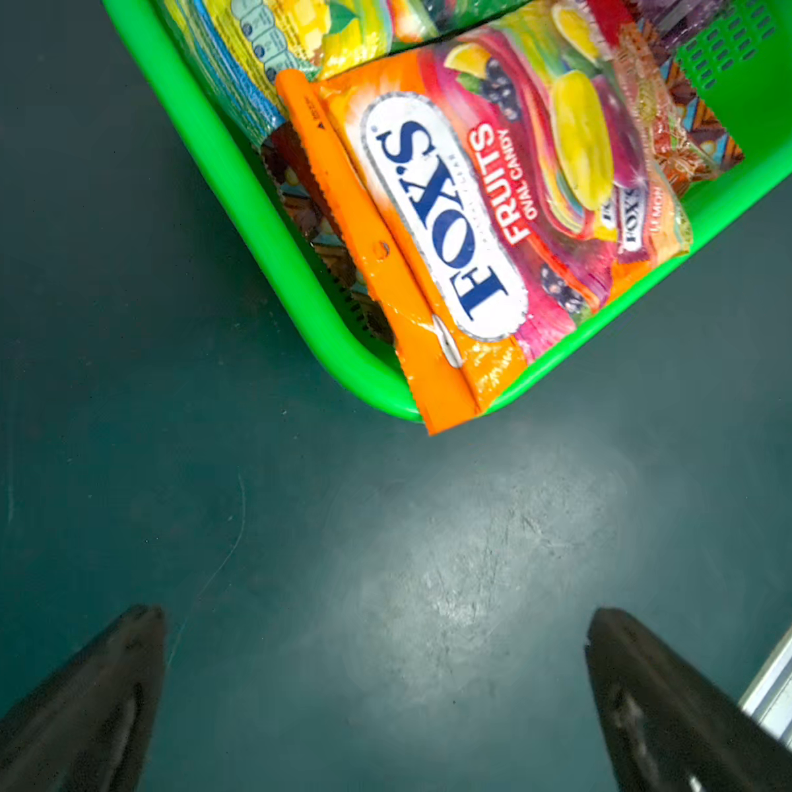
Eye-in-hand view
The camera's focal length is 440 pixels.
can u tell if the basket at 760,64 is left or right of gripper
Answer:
I'd say right.
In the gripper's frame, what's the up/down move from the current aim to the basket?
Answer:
Estimate: 13.2 cm up.
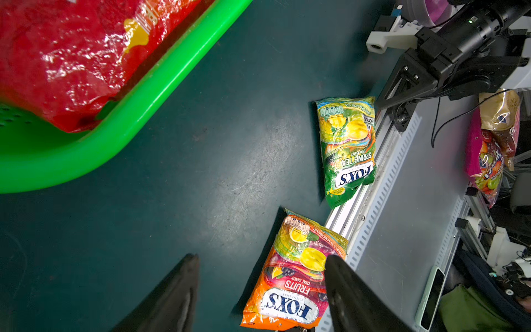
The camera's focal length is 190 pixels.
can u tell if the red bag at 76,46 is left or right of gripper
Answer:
I'd say left.
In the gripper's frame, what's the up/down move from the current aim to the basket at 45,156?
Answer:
Estimate: 4.4 cm up.
